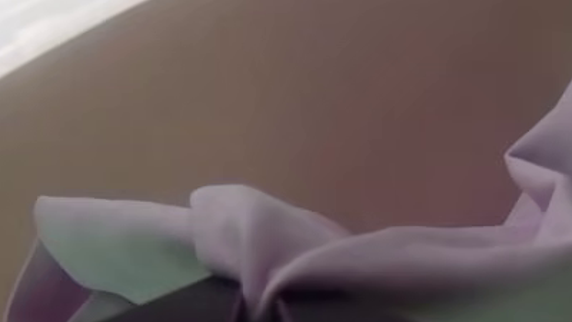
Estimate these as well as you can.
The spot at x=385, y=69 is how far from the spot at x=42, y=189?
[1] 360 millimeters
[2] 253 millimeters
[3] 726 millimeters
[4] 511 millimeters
1
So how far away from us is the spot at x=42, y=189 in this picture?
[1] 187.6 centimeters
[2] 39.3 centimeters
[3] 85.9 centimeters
2
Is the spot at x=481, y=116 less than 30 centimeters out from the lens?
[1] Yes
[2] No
2
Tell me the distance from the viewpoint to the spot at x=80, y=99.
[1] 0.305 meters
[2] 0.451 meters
2
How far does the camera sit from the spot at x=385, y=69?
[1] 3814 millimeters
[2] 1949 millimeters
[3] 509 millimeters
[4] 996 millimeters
3
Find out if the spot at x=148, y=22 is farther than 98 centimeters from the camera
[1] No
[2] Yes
1
